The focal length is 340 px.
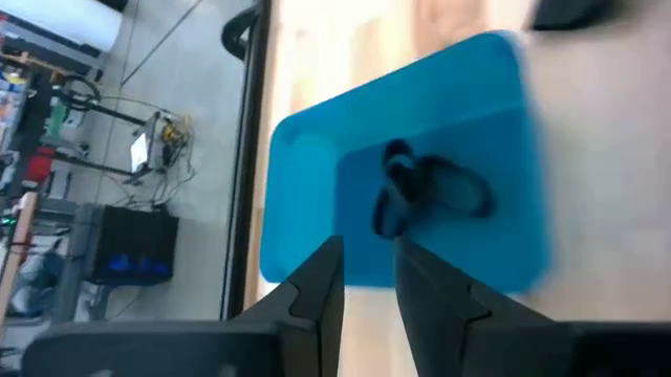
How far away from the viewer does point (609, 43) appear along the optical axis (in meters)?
0.187

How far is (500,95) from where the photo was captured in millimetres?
205

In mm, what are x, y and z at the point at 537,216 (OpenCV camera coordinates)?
(114, 14, 193)

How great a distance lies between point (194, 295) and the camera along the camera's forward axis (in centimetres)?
210.0

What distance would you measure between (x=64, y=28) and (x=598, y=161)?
560.3cm

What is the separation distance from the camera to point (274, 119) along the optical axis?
0.398m

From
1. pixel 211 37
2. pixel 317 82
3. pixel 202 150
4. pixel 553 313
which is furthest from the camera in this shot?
pixel 211 37

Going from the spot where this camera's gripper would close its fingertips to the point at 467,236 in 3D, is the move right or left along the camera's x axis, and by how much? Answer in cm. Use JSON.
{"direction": "right", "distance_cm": 7.2}

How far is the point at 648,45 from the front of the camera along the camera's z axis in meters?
0.175

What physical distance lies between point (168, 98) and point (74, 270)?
5.527 ft

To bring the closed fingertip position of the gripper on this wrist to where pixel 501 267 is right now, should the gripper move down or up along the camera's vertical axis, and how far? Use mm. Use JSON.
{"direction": "down", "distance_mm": 26}

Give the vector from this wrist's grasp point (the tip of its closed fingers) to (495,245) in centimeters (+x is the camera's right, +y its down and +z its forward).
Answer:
(8.4, 1.4, 9.5)

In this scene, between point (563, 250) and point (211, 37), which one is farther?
point (211, 37)

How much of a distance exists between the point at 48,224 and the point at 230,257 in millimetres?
2870

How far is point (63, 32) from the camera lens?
4.113 m

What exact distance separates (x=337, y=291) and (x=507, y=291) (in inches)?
6.05

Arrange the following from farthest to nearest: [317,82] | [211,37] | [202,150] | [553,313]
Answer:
[211,37] → [202,150] → [317,82] → [553,313]

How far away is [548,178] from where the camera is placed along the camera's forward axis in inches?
7.59

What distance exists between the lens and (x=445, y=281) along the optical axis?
0.243ft

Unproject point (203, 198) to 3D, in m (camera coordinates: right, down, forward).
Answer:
(-0.908, 0.046, 2.286)

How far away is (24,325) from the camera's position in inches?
97.74

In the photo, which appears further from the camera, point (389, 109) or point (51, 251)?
point (51, 251)

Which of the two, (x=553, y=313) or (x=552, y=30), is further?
(x=552, y=30)

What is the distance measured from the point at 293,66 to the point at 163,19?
4.339 metres

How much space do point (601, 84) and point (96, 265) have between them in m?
2.580

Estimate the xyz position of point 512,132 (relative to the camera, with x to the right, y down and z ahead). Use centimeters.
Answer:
(10.8, -3.7, 21.0)

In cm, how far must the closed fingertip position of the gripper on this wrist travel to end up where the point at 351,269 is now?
16.8
